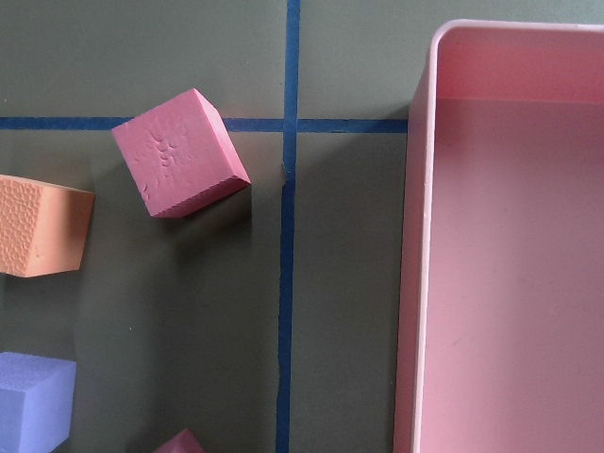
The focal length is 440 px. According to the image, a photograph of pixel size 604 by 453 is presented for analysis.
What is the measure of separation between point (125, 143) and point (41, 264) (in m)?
0.100

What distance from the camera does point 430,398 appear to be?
320 millimetres

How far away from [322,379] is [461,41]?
0.806 ft

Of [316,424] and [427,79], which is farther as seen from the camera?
[316,424]

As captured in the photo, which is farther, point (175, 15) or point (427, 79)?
point (175, 15)

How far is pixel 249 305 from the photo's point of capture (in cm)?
33.0

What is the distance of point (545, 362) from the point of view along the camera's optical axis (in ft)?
1.035

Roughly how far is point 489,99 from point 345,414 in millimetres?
257

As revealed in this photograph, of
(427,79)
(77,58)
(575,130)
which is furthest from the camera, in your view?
(77,58)

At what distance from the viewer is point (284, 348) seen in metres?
0.329

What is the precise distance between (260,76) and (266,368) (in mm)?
221

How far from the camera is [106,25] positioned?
1.098 ft

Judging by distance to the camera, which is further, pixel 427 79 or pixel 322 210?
pixel 322 210

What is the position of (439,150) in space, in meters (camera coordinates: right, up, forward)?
(0.101, 0.055, 0.320)

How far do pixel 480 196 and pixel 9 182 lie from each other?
12.62 inches

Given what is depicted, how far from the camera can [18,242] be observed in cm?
27.7

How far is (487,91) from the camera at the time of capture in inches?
12.03

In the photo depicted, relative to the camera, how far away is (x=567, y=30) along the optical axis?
0.722 feet

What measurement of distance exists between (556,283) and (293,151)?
21.5 centimetres

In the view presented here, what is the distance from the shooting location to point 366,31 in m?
0.325

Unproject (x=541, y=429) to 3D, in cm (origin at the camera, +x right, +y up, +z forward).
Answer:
(17.4, -14.9, 31.5)

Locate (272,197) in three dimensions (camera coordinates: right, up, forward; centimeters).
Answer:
(-2.3, 2.1, 32.9)

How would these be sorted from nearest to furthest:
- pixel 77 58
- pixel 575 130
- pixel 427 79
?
pixel 427 79 → pixel 575 130 → pixel 77 58
